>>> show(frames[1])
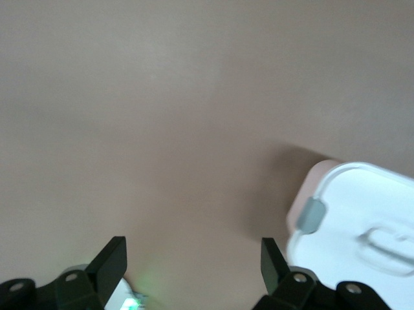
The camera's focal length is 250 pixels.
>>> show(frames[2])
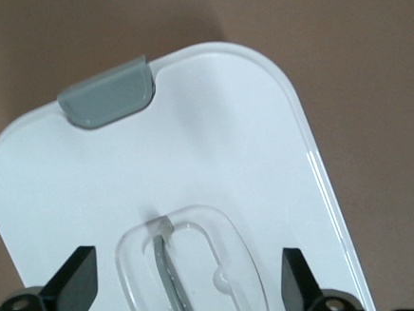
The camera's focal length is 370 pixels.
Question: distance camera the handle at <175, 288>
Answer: 27.6 cm

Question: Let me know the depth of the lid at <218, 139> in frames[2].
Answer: 25.3 cm

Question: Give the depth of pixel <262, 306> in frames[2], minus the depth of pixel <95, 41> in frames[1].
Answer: -27.7 cm

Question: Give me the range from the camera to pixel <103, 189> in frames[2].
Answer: 26.1 cm

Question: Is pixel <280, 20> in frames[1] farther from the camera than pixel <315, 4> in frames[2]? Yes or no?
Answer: yes

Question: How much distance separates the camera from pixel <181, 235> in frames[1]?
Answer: 63.4 cm

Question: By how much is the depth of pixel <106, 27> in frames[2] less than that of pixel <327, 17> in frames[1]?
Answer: 12.6 cm

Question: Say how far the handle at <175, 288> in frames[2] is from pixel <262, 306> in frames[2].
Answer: 6.6 cm

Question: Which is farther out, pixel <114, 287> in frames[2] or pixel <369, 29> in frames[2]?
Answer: pixel <369, 29> in frames[2]

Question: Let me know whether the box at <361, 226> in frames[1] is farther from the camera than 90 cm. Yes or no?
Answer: no

